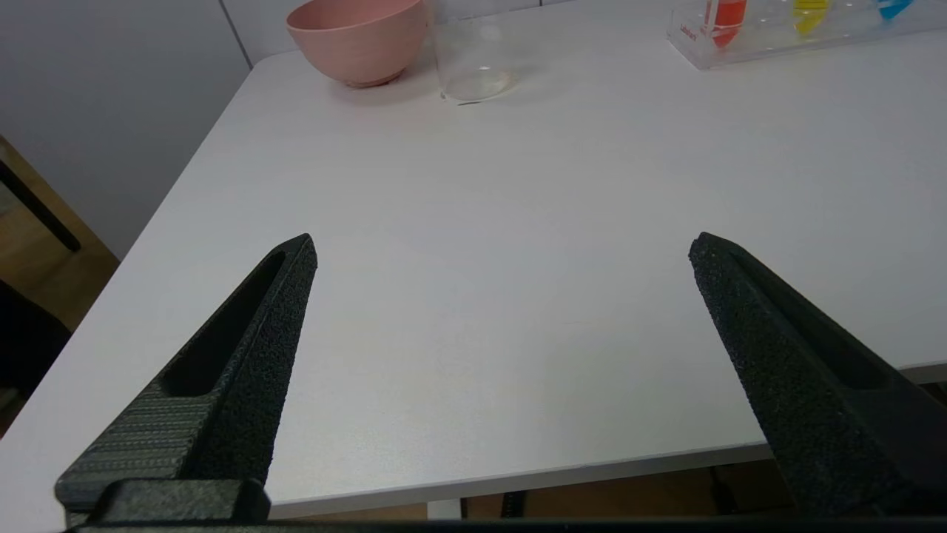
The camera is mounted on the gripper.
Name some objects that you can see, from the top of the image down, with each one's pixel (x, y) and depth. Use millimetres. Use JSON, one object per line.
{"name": "pink bowl", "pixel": [354, 43], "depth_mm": 454}
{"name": "clear drinking glass", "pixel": [475, 64], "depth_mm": 494}

